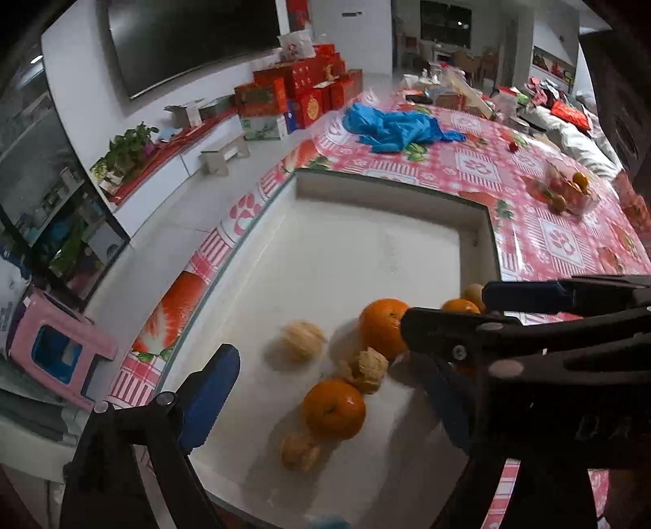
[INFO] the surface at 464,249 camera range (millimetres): 216
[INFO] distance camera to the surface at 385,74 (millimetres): 3110
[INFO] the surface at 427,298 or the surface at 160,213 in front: surface at 427,298
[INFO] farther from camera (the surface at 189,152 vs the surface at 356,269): surface at 189,152
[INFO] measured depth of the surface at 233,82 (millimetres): 1564
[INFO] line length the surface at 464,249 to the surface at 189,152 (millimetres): 1591
